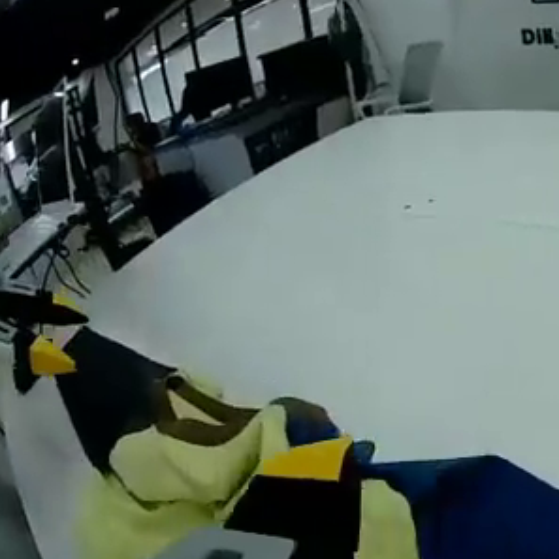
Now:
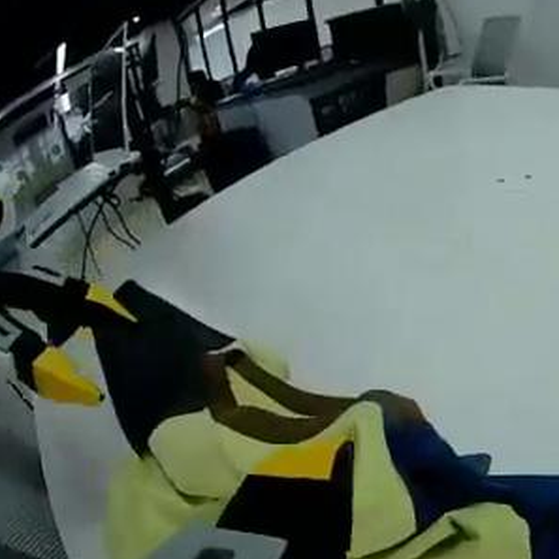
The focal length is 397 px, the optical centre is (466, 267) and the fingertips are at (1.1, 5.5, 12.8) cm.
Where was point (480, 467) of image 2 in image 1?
[365, 453]
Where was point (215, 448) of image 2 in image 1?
[162, 457]
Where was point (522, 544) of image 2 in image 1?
[406, 520]
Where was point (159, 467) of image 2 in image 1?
[119, 480]
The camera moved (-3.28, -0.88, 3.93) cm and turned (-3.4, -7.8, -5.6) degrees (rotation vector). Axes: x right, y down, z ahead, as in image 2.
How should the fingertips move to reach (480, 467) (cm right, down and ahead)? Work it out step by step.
Match in image 1: (365, 453)
Lens distortion: too large to triangulate
Estimated depth ≈ 16.3 cm
Right of the camera ≈ 0.6 cm
Down from the camera ≈ 9.1 cm
Offset = (right, down, depth) − fingertips = (0.6, 9.1, 16.3) − (1.1, 5.5, 12.8) = (-0.5, 3.6, 3.5) cm
Between the fingers? no
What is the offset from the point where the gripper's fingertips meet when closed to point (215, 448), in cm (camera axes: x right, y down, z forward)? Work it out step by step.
Match in image 1: (162, 457)
Lens distortion: too large to triangulate
Estimated depth ≈ 17.4 cm
Right of the camera ≈ -14.2 cm
Down from the camera ≈ 10.3 cm
Offset = (right, down, depth) − fingertips = (-14.2, 10.3, 17.4) − (1.1, 5.5, 12.8) = (-15.3, 4.8, 4.6) cm
Between the fingers? no
